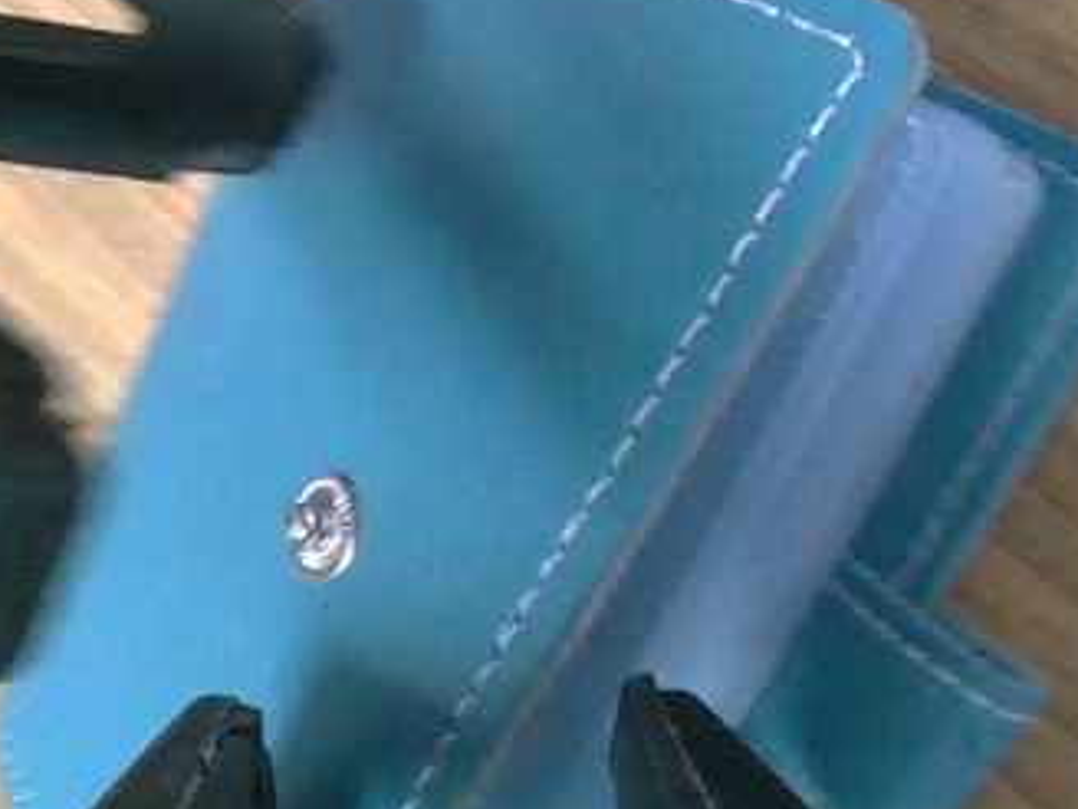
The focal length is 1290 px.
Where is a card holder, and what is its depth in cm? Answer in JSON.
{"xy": [560, 268], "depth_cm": 9.6}
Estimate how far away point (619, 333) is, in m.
0.09
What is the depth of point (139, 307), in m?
0.16
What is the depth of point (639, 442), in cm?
8.6
